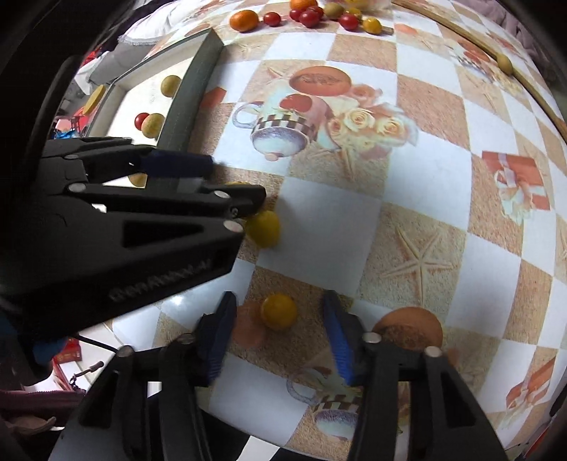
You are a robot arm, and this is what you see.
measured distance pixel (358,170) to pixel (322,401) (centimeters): 15
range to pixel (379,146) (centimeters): 13
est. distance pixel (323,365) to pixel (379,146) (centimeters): 15
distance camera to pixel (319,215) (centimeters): 13
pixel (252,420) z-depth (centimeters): 12
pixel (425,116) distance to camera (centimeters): 12
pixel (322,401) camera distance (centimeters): 11
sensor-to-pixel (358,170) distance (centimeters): 13
